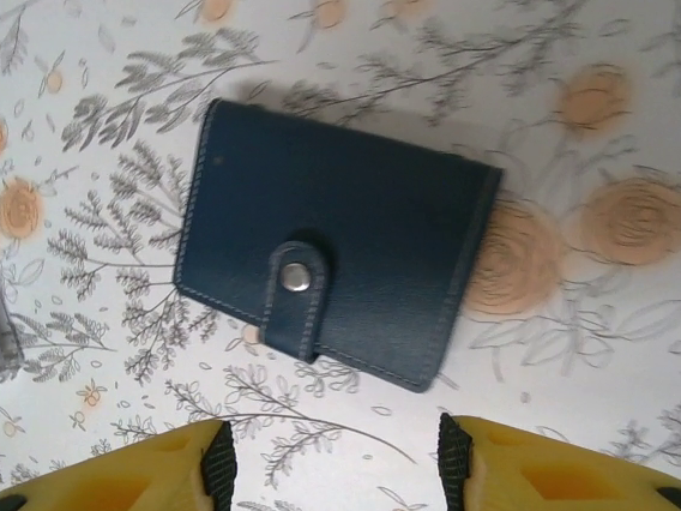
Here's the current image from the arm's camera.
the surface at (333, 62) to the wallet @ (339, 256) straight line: 71 millimeters
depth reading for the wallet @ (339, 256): 153 millimeters
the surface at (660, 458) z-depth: 144 millimeters
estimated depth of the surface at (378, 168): 148 millimeters
